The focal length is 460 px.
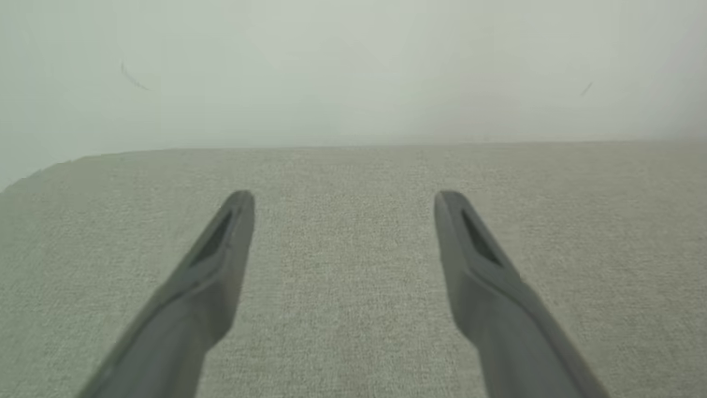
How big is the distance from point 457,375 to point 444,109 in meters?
0.410

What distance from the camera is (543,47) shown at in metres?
0.542

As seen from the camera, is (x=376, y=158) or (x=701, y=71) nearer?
(x=376, y=158)

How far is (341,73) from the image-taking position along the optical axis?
542 mm

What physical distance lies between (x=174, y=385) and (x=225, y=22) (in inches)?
19.75

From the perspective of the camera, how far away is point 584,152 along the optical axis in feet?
1.399

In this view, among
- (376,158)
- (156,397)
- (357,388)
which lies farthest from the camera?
(376,158)

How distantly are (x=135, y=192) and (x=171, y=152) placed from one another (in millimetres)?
82

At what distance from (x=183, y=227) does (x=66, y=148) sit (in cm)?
36.9

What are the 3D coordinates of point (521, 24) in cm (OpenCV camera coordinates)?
(19.7, -20.4, 52.5)

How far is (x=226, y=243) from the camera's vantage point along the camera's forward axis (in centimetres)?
8.9

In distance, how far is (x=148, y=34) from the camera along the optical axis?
0.500 meters

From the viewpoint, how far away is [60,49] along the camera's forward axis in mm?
502

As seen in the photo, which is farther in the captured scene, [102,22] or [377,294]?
[102,22]

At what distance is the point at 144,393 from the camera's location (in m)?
0.062

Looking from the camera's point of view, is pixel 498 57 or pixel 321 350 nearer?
pixel 321 350

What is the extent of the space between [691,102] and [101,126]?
770mm

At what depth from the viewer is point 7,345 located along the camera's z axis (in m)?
0.245

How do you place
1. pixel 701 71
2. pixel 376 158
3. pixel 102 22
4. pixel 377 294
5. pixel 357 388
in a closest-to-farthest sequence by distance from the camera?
1. pixel 357 388
2. pixel 377 294
3. pixel 376 158
4. pixel 102 22
5. pixel 701 71

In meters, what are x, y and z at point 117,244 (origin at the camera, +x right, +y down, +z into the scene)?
(-0.161, 0.031, 0.307)

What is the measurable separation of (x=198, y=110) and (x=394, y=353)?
16.88 inches

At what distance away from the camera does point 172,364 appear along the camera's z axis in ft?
0.224

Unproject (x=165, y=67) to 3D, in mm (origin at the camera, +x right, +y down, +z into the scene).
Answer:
(-226, -156, 523)
